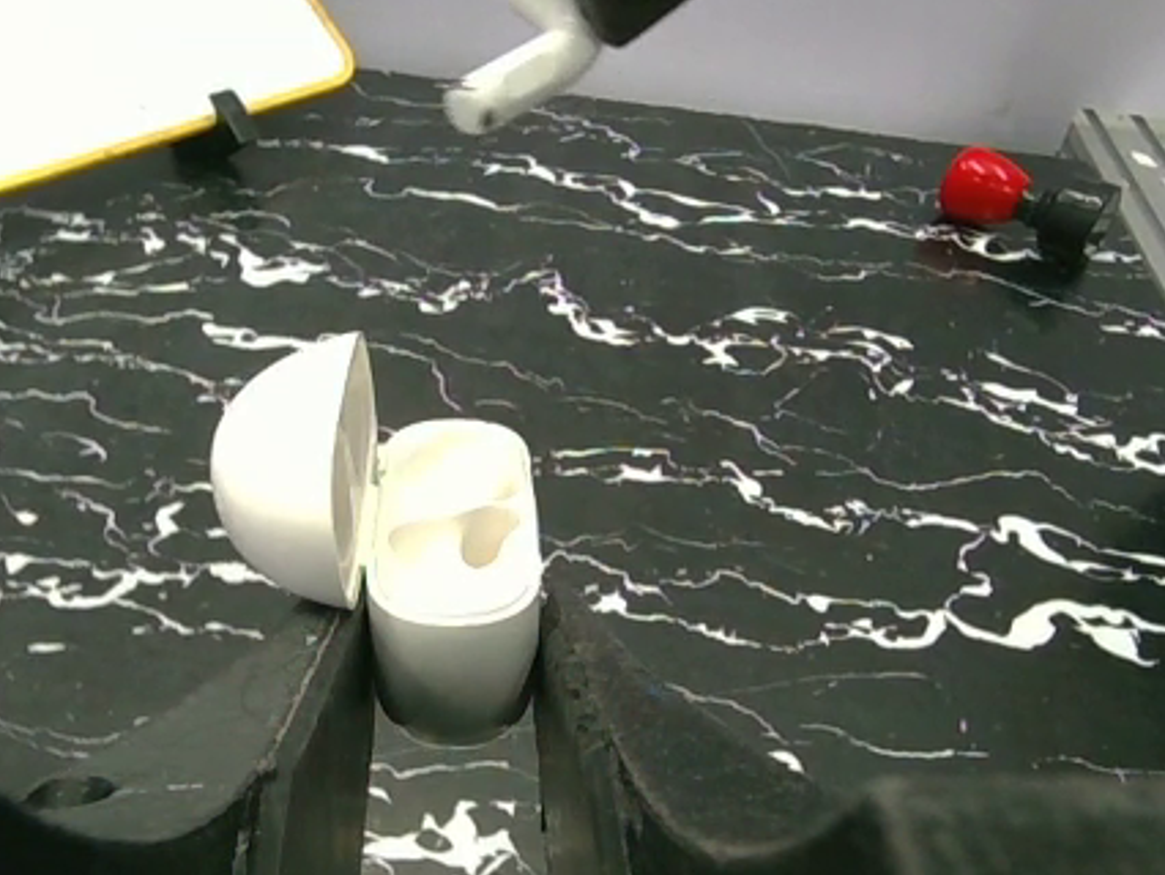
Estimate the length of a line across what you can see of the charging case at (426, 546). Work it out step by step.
Actual size ≈ 4.8 cm
Edges: (264, 371), (532, 660)
Size in the image = √((532 - 264)² + (660 - 371)²) = 394 px
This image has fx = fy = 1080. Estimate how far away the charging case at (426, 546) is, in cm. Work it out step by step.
Depth = focal length × actual size / size in the image = 1080 × 4.8 / 394 = 13.2 cm
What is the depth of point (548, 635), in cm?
12.0
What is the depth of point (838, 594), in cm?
35.8
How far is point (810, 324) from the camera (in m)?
0.48
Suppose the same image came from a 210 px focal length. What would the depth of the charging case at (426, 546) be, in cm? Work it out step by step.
Depth = focal length × actual size / size in the image = 210 × 4.8 / 394 = 2.6 cm
